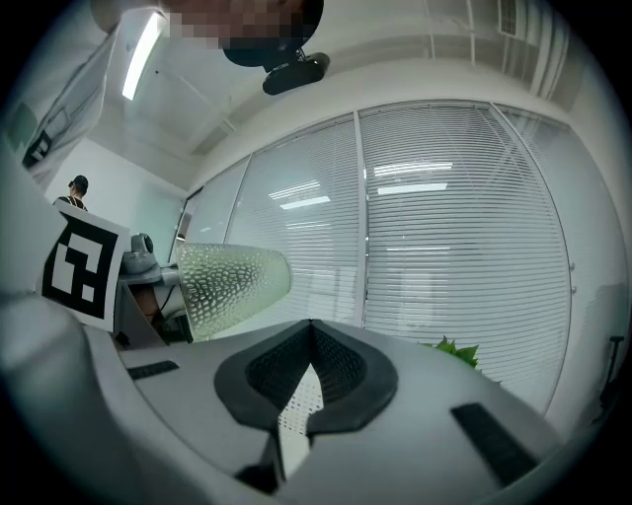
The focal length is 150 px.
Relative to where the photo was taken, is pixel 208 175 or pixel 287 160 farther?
pixel 208 175

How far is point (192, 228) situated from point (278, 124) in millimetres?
1648

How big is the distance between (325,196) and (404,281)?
0.58 meters

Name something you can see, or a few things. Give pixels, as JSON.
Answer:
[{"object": "cup", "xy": [232, 287]}, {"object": "person", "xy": [74, 190]}]

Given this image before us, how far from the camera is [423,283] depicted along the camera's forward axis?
1.621 ft

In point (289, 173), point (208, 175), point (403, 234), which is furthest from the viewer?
point (208, 175)

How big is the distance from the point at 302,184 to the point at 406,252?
2.342 ft

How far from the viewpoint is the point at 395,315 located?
1.679 ft

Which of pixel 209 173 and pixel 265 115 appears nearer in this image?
pixel 265 115

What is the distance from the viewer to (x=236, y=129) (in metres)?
1.96

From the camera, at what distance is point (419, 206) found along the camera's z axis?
0.56 meters

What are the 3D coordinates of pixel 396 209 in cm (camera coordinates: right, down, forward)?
(35.6, -18.1, 60.9)

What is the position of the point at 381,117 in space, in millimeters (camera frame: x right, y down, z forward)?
(445, -906, 776)

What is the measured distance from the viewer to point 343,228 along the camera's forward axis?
2.311ft

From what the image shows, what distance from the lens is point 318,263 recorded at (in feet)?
2.35

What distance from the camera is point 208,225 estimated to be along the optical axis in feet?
4.45

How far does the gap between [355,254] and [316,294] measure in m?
0.26

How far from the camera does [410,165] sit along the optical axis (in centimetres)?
62.2
